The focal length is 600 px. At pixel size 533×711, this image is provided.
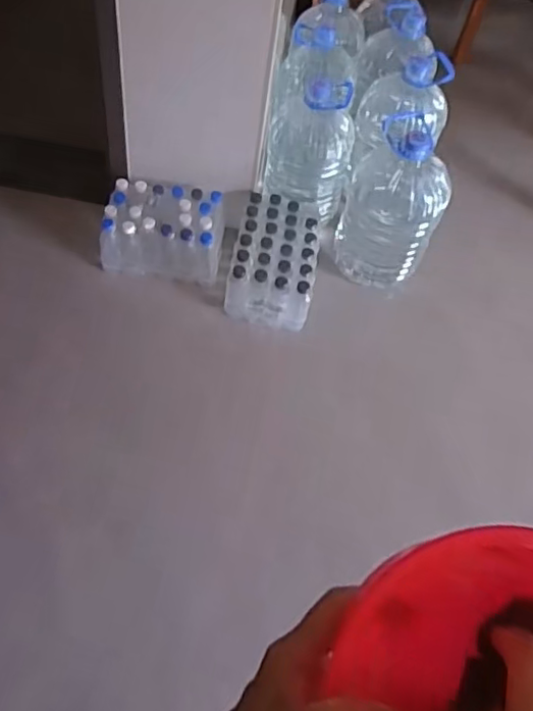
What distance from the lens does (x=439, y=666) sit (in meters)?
0.392

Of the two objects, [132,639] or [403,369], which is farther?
[403,369]

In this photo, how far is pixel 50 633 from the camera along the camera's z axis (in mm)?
1289

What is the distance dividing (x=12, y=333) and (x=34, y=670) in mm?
692

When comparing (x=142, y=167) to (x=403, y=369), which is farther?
(x=403, y=369)

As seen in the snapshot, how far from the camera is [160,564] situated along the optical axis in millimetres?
1370

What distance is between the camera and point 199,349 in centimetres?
157.1

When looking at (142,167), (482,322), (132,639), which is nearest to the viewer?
(132,639)

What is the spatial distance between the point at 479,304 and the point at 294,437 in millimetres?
692

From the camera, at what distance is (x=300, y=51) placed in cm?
164.2

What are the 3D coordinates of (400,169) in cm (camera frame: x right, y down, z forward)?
(30.1, -43.3, 139.3)

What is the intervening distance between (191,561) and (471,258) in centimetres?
112.7

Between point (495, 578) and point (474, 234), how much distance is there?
1.615 meters

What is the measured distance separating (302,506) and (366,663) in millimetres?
1054

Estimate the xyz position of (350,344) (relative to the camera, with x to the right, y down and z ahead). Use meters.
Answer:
(0.227, -0.049, 1.827)

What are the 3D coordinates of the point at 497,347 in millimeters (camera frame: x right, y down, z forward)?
(592, -44, 1743)

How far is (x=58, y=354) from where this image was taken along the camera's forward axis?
144.9 centimetres

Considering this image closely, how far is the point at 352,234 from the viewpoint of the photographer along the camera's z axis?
65.39 inches

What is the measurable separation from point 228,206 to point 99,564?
95.0 cm

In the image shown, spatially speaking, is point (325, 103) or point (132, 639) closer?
point (132, 639)

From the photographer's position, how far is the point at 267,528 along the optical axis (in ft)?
4.589

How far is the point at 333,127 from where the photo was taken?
1.545 m

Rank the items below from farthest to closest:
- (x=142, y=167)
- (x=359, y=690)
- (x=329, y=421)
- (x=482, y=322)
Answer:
(x=482, y=322) > (x=142, y=167) > (x=329, y=421) > (x=359, y=690)
